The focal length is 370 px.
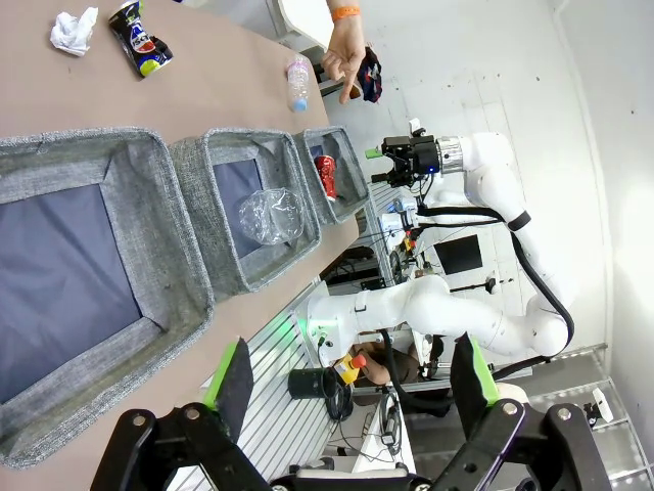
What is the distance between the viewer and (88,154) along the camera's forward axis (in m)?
0.32

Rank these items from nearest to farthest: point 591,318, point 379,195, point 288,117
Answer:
point 288,117
point 379,195
point 591,318

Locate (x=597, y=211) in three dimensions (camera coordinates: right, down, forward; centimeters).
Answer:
(261.3, -39.7, 295.4)

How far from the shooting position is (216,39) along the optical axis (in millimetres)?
617

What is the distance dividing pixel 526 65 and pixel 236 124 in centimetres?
336.3

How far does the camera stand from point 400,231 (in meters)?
2.14

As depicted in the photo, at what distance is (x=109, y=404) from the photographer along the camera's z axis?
24.5cm

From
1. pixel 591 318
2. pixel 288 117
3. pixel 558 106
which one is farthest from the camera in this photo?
pixel 591 318

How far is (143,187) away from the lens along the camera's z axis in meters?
0.37

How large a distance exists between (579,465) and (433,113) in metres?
3.66

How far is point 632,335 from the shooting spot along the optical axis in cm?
256.9

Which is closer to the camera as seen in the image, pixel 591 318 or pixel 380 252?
pixel 380 252

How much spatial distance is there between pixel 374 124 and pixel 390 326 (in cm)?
299.7

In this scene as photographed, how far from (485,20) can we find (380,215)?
7.914ft

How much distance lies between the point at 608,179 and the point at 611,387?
6.706 ft

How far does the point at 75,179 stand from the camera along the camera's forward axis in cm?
32.1

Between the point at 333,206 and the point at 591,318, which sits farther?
the point at 591,318

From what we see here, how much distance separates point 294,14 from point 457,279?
2846mm

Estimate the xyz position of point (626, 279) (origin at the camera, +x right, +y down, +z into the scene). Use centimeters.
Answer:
(274.8, 25.9, 264.4)

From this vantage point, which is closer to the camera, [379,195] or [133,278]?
[133,278]

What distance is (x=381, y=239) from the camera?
2.10 meters

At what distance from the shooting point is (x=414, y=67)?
10.668 ft

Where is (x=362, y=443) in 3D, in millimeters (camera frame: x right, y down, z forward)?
(98, 591, 1037)
